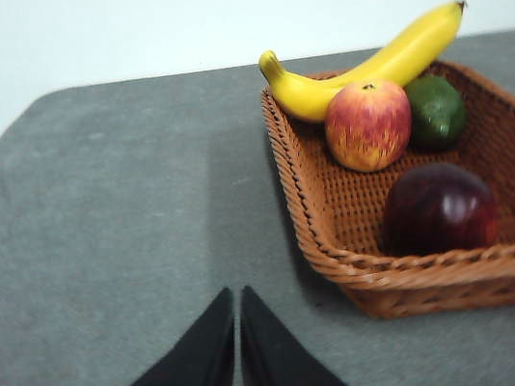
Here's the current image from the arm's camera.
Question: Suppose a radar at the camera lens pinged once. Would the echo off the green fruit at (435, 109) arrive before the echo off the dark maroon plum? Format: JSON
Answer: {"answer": "no"}

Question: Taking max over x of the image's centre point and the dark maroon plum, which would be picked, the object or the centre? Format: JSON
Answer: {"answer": "the object"}

